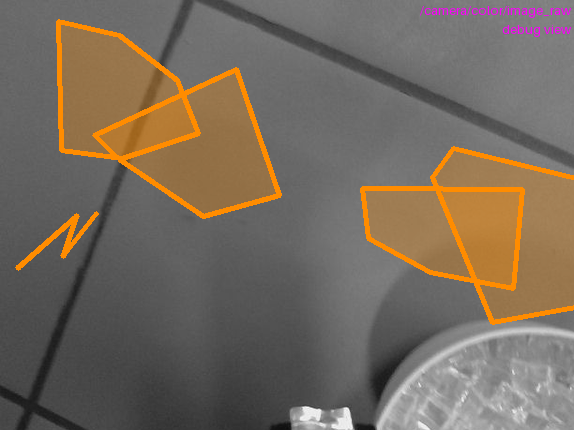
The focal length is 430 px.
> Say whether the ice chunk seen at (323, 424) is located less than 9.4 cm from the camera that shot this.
no
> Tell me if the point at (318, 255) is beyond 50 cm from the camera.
no
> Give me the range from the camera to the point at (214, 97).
36.2 cm
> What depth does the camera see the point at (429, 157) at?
35.0 cm
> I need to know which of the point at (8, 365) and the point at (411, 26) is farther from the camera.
the point at (8, 365)
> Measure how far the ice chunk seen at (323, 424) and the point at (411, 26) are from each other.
30.4 cm
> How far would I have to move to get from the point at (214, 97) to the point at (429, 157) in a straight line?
18.3 cm
